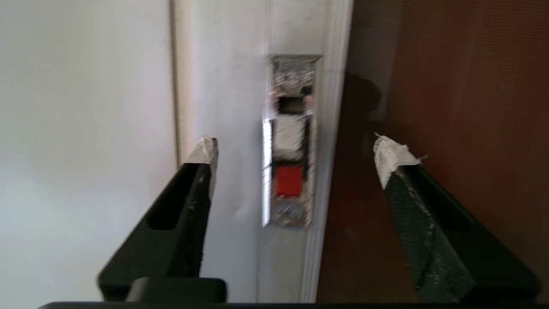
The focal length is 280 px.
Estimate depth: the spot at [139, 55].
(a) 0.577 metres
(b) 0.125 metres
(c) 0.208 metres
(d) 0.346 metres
d

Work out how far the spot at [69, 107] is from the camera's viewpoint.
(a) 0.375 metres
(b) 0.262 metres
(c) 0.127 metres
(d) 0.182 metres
a

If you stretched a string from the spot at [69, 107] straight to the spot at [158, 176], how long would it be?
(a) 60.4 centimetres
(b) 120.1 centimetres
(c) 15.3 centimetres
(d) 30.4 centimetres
c

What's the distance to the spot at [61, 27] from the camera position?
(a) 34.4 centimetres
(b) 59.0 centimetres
a

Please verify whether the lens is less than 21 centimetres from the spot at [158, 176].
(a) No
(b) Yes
a

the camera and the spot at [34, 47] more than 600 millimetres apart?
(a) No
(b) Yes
a

